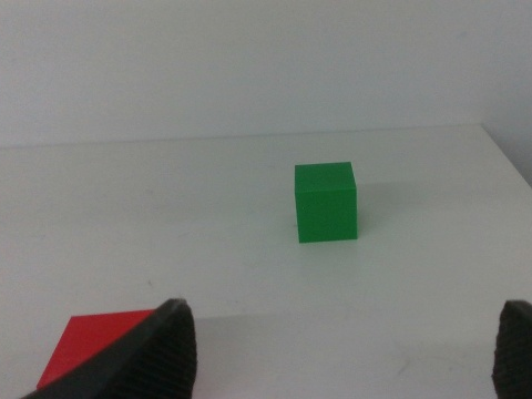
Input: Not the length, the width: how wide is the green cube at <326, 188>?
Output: 4.9 centimetres
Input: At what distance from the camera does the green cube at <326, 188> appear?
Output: 40.3 centimetres
